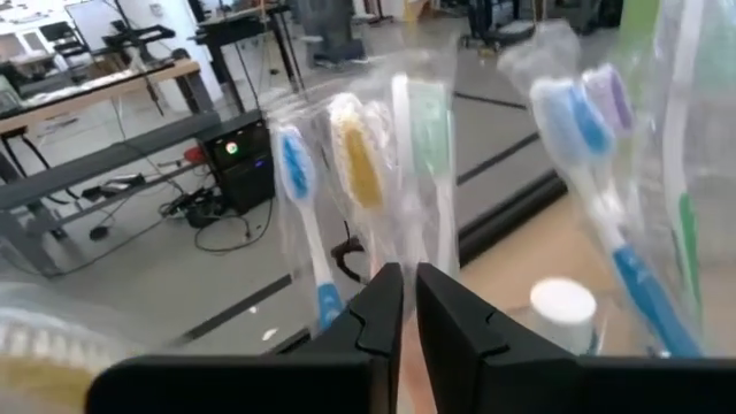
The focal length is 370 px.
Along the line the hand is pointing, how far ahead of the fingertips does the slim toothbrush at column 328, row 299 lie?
About 2.7cm.
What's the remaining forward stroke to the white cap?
About 1.7cm.
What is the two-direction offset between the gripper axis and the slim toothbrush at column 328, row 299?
2.7cm to the left, 2.6cm down.
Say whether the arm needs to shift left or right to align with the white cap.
Right.
